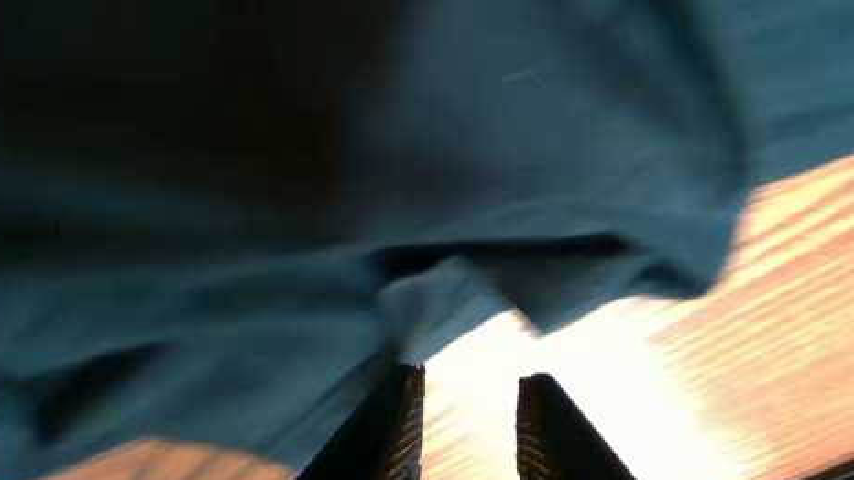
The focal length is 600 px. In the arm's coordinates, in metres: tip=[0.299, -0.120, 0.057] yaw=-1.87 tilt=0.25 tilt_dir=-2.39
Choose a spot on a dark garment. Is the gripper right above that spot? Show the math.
Dark garment: at (328, 101)
Where the gripper would land: (415, 181)
Error right in the picture: about -0.018 m
Error up in the picture: about 0.023 m
Picture right, in the arm's axes = (cos(yaw), sin(yaw)) = (cos(-1.87), sin(-1.87)) = (-0.295, -0.956)
Picture up, in the arm's axes = (-sin(yaw), cos(yaw)) = (0.956, -0.295)
Move = error right * picture right + error up * picture up = -0.018 * (-0.295, -0.956) + 0.023 * (0.956, -0.295) = (0.027, 0.010) m
Target = tip + move = (0.299, -0.120) + (0.027, 0.010) = (0.326, -0.110) m
Length of the move = sqrt(0.027^2 + 0.010^2) = 0.029 m
Lined up (within 0.02 m)? 0.029 >= 0.02, so no
